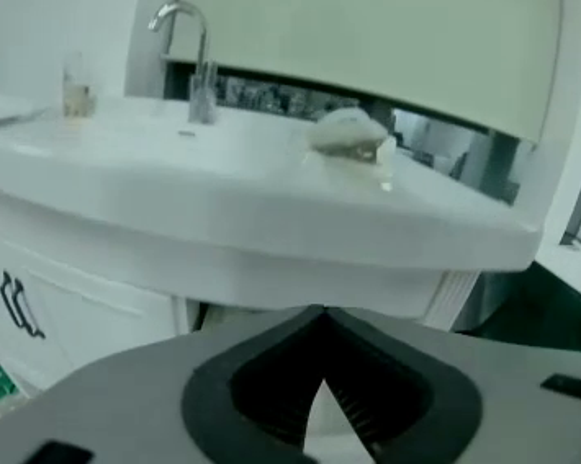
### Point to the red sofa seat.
This image doesn't seem to have a red sofa seat in it.

### Point to a tap.
(202,93)

### Along the viewing direction, how far away is point (542,198)?
Somewhere near 740 millimeters.

